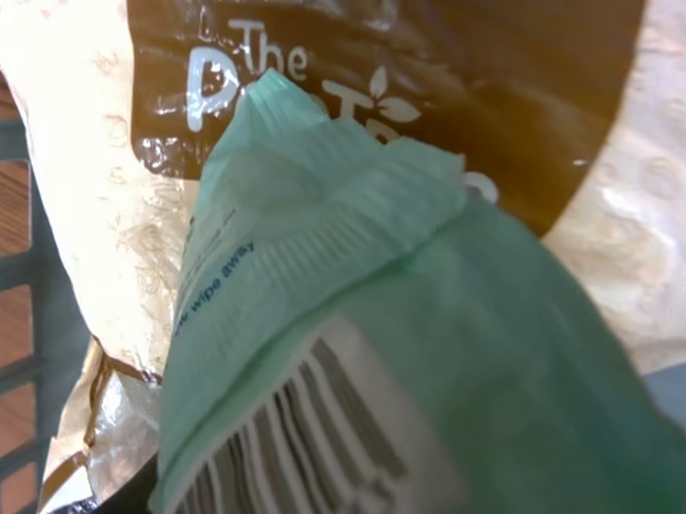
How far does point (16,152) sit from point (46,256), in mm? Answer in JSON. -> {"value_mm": 31}
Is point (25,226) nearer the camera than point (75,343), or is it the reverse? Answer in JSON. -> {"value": "point (25,226)"}
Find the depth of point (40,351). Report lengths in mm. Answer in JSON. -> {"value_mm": 131}
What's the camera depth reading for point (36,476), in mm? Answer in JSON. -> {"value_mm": 151}
